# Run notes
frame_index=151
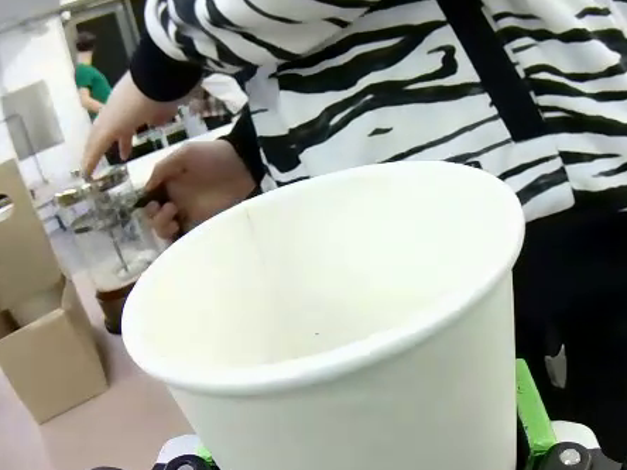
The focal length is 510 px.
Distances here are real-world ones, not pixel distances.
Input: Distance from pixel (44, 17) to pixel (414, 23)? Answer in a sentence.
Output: The distance is about 661.0 cm.
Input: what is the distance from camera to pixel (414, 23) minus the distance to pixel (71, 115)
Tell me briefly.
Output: Close to -546.4 cm.
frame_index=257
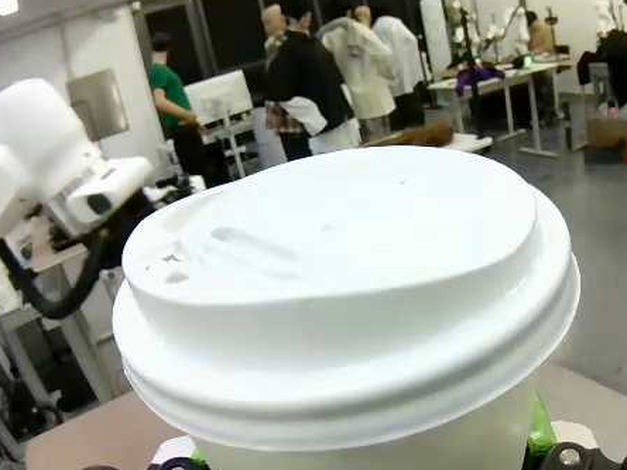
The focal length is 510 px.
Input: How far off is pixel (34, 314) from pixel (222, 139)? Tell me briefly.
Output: Just about 349.0 cm.
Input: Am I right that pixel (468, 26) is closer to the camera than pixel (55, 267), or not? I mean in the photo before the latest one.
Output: yes
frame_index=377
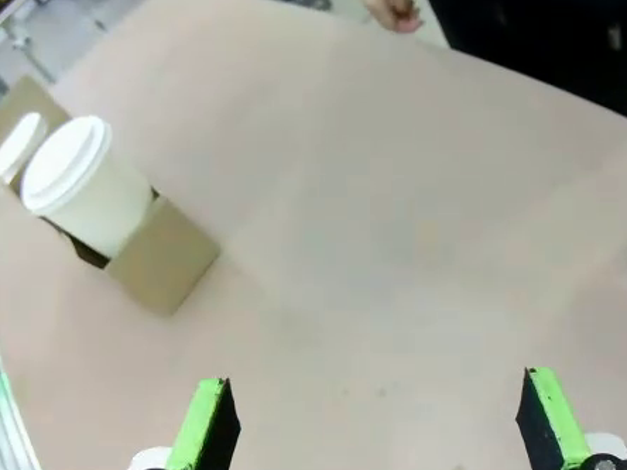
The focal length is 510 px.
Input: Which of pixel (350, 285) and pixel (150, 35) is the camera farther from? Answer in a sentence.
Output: Pixel (150, 35) is the more distant one.
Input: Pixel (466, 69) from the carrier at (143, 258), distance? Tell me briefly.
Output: Straight line: 35.3 cm.
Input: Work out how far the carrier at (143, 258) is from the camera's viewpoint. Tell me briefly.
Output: 42.1 cm or so.
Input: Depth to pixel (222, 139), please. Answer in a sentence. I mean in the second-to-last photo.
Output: It's 516.1 cm away.
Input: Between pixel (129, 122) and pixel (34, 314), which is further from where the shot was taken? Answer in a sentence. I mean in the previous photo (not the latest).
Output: Pixel (129, 122), it's more distant.
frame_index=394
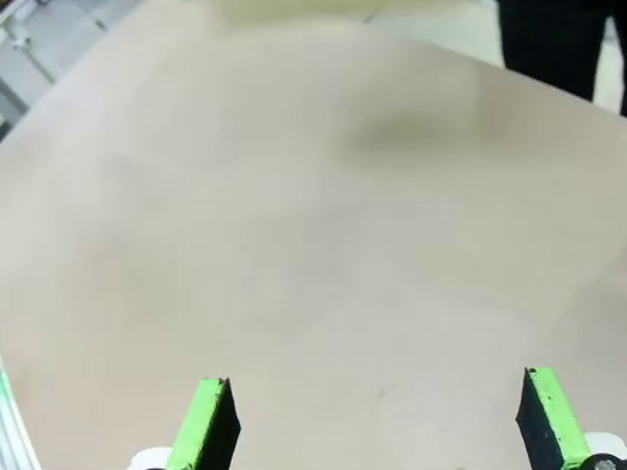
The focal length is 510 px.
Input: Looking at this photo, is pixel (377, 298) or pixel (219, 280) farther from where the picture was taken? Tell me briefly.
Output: Probably pixel (219, 280).
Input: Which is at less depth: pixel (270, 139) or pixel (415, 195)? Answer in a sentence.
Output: Pixel (415, 195) is nearer the lens.
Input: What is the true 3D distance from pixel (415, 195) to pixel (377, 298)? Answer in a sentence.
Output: It's about 9.7 cm.
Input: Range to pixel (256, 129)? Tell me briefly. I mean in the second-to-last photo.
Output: Roughly 55.6 cm.
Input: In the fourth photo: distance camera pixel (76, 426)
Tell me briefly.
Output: Around 43.9 cm.
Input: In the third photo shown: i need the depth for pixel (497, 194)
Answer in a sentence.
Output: It's 39.3 cm away.
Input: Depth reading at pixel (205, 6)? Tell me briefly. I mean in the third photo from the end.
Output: Around 616.1 cm.
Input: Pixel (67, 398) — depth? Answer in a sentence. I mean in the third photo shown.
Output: Pixel (67, 398) sits about 46.2 cm away.
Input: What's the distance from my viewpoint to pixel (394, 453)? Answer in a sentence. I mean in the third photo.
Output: The depth is 31.8 cm.
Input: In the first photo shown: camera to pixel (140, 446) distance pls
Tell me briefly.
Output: Maybe 35.3 cm.
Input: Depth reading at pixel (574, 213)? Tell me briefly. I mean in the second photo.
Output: Maybe 324.9 cm.
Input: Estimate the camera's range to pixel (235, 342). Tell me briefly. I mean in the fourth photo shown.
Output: Looks like 41.7 cm.
